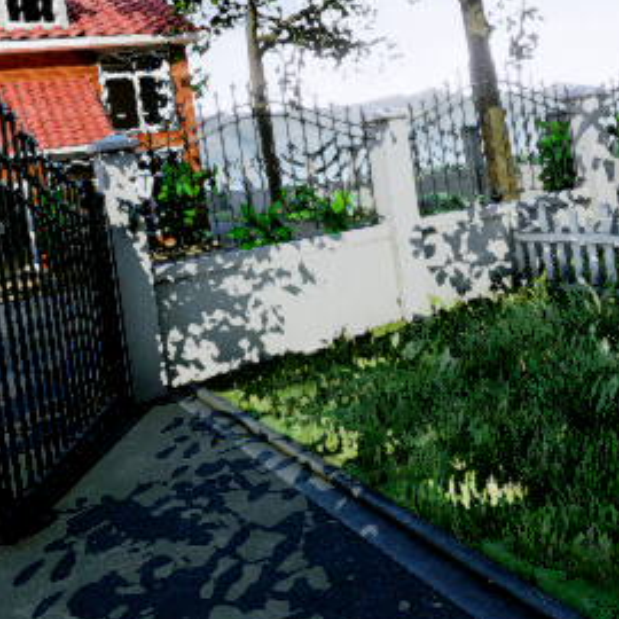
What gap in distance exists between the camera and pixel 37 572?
14.3 ft

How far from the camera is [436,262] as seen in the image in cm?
907

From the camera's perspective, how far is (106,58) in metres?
19.7

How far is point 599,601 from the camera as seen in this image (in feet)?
12.0

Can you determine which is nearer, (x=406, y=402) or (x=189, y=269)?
(x=406, y=402)

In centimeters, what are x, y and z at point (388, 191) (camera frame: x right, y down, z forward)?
(89, -144, 854)

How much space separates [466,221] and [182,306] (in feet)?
12.4

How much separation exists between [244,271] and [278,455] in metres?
2.65

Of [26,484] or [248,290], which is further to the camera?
[248,290]

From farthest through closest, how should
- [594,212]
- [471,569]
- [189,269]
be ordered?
1. [594,212]
2. [189,269]
3. [471,569]

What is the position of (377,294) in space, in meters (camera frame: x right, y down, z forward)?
(0.75, -0.25, 8.71)

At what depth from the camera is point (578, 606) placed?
3641 millimetres

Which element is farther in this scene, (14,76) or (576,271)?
(14,76)

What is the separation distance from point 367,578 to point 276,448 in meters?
1.94

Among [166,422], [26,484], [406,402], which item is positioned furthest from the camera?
[166,422]

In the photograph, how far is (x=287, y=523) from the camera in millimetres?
4642

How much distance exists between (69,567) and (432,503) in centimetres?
209

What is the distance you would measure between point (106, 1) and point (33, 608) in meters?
21.1

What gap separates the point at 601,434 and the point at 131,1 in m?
21.2

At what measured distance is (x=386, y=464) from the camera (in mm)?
5351

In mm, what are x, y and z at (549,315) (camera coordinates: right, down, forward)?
(2362, -31, 7715)

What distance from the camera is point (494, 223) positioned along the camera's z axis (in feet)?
31.0

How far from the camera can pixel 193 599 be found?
3953 millimetres
